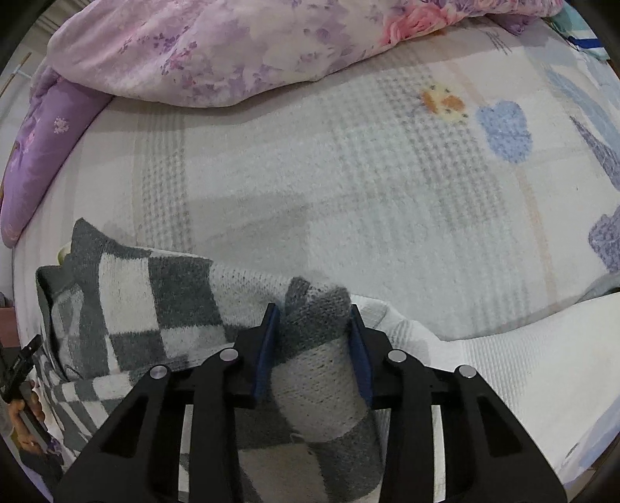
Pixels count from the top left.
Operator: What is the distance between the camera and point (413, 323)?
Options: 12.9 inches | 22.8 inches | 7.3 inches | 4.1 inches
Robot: 4.1 inches
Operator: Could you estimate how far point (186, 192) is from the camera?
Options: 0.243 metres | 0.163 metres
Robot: 0.163 metres
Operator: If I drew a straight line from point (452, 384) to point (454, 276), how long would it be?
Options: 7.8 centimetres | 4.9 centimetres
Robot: 7.8 centimetres
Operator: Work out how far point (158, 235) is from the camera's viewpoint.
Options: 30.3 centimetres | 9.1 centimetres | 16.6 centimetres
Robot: 16.6 centimetres
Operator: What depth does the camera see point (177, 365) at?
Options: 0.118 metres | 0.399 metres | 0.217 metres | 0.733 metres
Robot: 0.118 metres
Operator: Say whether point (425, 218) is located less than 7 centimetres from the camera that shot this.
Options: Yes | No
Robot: No
